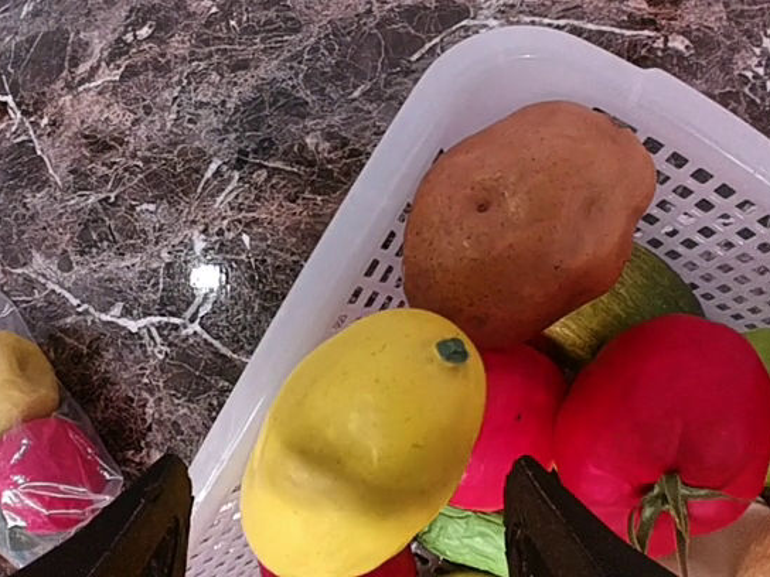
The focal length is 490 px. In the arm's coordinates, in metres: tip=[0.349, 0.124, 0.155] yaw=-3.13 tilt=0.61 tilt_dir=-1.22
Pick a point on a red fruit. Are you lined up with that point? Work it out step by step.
Red fruit: at (524, 385)
Spot straight below the gripper: (352, 478)
Gap right in the image ≈ 0.046 m
Gap up in the image ≈ 0.008 m
Image right, in the arm's axes = (cos(yaw), sin(yaw)) = (cos(-3.13), sin(-3.13)) = (-1.000, -0.012)
Image up, in the arm's axes = (-sin(yaw), cos(yaw)) = (0.012, -1.000)
Move = gap right × image right + gap up × image up = 0.046 × (-1.000, -0.012) + 0.008 × (0.012, -1.000) = (-0.046, -0.009) m
New position = tip + move = (0.349, 0.124) + (-0.046, -0.009) = (0.303, 0.115) m
Length of the move = √((-0.046)² + (-0.009)²) = 0.047 m
Lined up (within 0.02 m)? 0.047 ≥ 0.02, so no
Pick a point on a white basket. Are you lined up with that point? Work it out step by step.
White basket: at (729, 219)
Spot straight below the gripper: (352, 478)
Gap right in the image ≈ 0.128 m
Gap up in the image ≈ 0.063 m
Image right, in the arm's axes = (cos(yaw), sin(yaw)) = (cos(-3.13), sin(-3.13)) = (-1.000, -0.012)
Image up, in the arm's axes = (-sin(yaw), cos(yaw)) = (0.012, -1.000)
Move = gap right × image right + gap up × image up = 0.128 × (-1.000, -0.012) + 0.063 × (0.012, -1.000) = (-0.127, -0.065) m
New position = tip + move = (0.349, 0.124) + (-0.127, -0.065) = (0.222, 0.059) m
Length of the move = √((-0.127)² + (-0.065)²) = 0.143 m
Lined up (within 0.02 m)? 0.143 ≥ 0.02, so no
